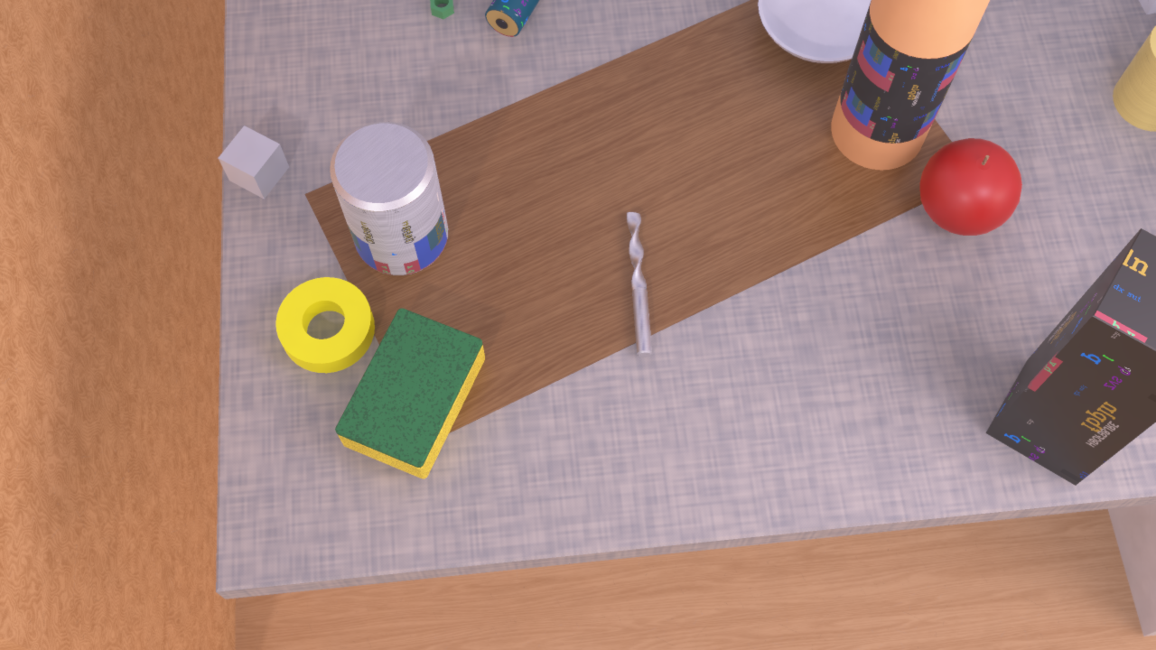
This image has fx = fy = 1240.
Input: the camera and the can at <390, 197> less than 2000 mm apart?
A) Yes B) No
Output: A)
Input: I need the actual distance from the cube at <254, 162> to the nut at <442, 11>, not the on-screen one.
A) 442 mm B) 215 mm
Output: B)
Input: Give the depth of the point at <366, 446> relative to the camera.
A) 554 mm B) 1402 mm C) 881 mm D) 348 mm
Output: C)
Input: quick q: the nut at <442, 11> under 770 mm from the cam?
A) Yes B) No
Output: B)
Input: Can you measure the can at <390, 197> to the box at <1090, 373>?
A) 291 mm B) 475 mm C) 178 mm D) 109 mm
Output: B)
